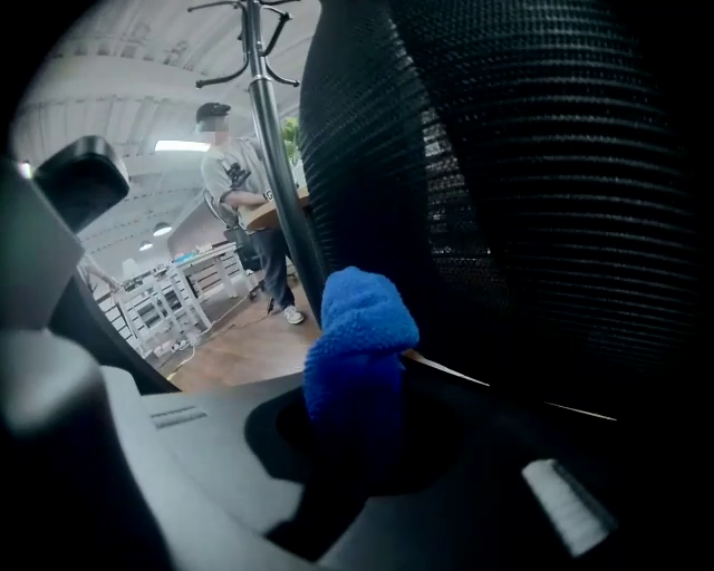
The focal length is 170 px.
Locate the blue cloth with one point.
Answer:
(359,336)

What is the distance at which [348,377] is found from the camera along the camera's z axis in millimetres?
61

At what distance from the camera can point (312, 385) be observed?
2.48 inches

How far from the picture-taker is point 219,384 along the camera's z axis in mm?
735

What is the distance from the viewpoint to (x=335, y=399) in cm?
6.1

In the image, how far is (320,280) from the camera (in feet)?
1.143

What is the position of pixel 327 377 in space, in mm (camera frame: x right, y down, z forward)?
(-13, 38, 62)

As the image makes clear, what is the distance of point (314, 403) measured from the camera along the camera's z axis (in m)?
0.062

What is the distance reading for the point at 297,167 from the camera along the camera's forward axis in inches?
17.33

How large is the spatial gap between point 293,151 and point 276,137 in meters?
0.290

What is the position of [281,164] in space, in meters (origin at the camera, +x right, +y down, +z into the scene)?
(-0.140, -0.212, 0.250)

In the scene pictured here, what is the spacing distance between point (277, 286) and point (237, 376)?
648 mm

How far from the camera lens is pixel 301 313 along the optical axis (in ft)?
4.386
